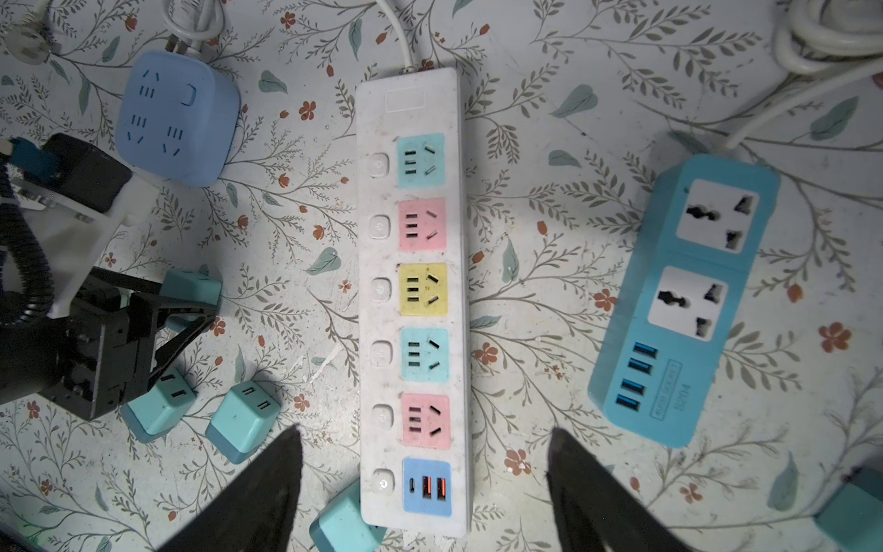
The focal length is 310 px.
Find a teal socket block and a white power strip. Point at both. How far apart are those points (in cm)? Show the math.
Teal socket block: pixel (243, 420), depth ≈ 24.8 cm
White power strip: pixel (412, 196), depth ≈ 21.8 cm
Gap in the image plane ≈ 21.1 cm
Depth gap = 24.8 - 21.8 = 3.0 cm
Straight-line distance = √(gap in the image plane² + depth gap²) = √(21.1² + 3.0²) = 21.3 cm
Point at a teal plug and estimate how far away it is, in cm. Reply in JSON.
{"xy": [151, 415], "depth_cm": 26.8}
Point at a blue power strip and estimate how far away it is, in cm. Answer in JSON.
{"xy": [713, 202], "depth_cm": 17.8}
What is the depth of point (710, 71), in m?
0.206
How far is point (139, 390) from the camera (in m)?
0.211
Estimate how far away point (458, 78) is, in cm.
21.4
